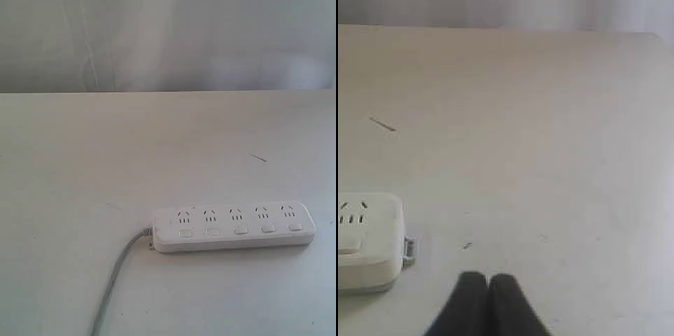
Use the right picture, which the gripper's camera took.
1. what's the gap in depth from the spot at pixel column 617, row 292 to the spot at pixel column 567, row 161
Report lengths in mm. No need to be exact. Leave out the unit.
117
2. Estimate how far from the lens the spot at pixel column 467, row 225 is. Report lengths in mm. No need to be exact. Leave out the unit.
357
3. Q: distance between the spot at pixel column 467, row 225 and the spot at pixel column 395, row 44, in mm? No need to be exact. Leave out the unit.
357
